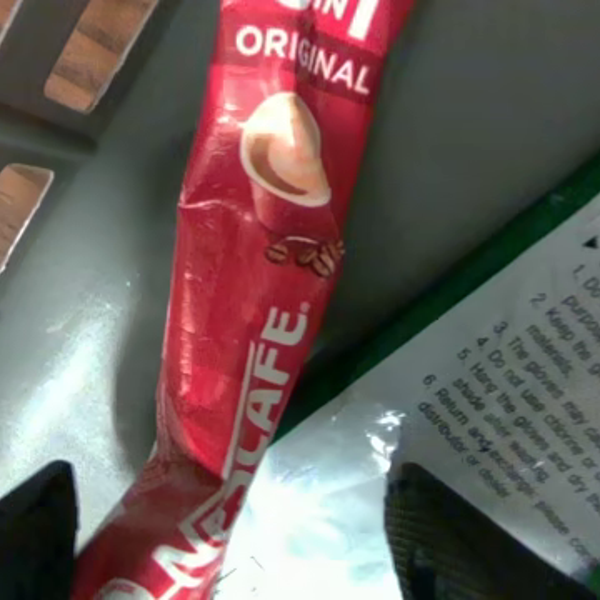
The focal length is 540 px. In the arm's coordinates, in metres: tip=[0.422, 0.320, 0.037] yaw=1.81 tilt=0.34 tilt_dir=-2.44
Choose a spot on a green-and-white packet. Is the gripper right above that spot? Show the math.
Green-and-white packet: at (559, 384)
Where the gripper would land: (221, 492)
Error right in the image ~ 0.055 m
Error up in the image ~ 0.022 m
Image right, in the arm's axes = (cos(yaw), sin(yaw)) = (cos(1.81), sin(1.81)) = (-0.237, 0.972)
Image up, in the arm's axes = (-sin(yaw), cos(yaw)) = (-0.972, -0.237)
Move = error right * image right + error up * image up = 0.055 * (-0.237, 0.972) + 0.022 * (-0.972, -0.237) = (-0.034, 0.048) m
New position = tip + move = (0.422, 0.320) + (-0.034, 0.048) = (0.388, 0.368) m
Length of the move = sqrt((-0.034)**2 + 0.048**2) = 0.059 m
Lined up (within 0.02 m)? 0.059 >= 0.02, so no
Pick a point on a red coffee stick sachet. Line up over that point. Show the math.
Red coffee stick sachet: at (250, 300)
Where the gripper would land: (221, 492)
Error right in the image ~ 0.006 m
Error up in the image ~ 0.036 m
Image right, in the arm's axes = (cos(yaw), sin(yaw)) = (cos(1.81), sin(1.81)) = (-0.237, 0.972)
Image up, in the arm's axes = (-sin(yaw), cos(yaw)) = (-0.972, -0.237)
Move = error right * image right + error up * image up = 0.006 * (-0.237, 0.972) + 0.036 * (-0.972, -0.237) = (-0.036, -0.003) m
New position = tip + move = (0.422, 0.320) + (-0.036, -0.003) = (0.386, 0.317) m
Length of the move = sqrt((-0.036)**2 + (-0.003)**2) = 0.036 m
Already lined up (within 0.02 m)? 0.036 >= 0.02, so no
